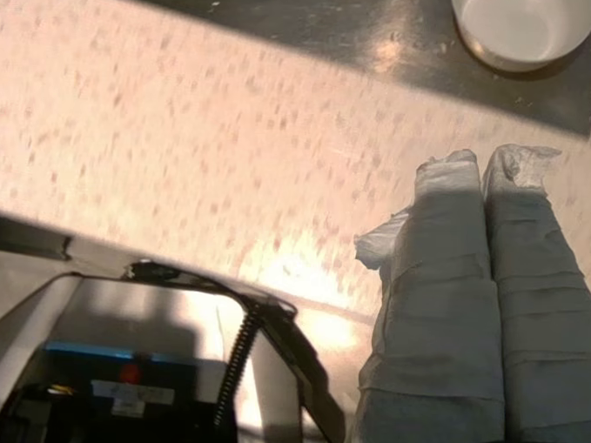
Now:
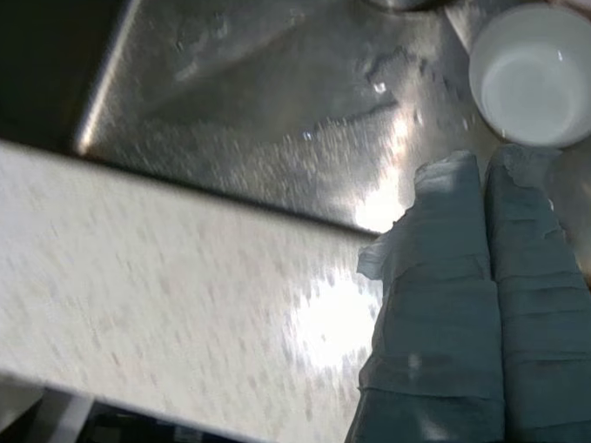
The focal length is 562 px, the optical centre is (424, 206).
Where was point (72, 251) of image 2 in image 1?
[10, 56]
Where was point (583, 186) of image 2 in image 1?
[561, 111]
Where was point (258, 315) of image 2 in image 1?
[223, 136]
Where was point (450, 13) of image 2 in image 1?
out of view
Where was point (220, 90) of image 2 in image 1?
out of view
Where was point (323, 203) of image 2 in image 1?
hidden
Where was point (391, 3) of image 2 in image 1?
out of view
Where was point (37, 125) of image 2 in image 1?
out of view
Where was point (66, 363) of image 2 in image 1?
out of view
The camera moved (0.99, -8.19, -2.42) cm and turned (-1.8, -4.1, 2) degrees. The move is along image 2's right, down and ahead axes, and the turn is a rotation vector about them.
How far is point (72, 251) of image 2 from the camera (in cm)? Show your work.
Match in image 1: (10, 56)
Lens distortion: too large to triangulate
Depth ≈ 25.5 cm
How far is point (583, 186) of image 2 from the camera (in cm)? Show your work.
Match in image 1: (561, 111)
Lens distortion: small
Without the rotation = (561, 111) rotated by (1.8, 4.1, -2) degrees = (602, 85)
Parallax in y = 85 - 186 = -101 px
Pixels from centre = 85 - 206 = -121 px
Depth = (focal length × move down - pixels from centre × move ahead) / parallax = (562 × (-8.19) - (-121) × (-2.42)) / (-101) = (-4602.78 - 292.82) / (-101) = -4895.6 / (-101) = 48.5 cm
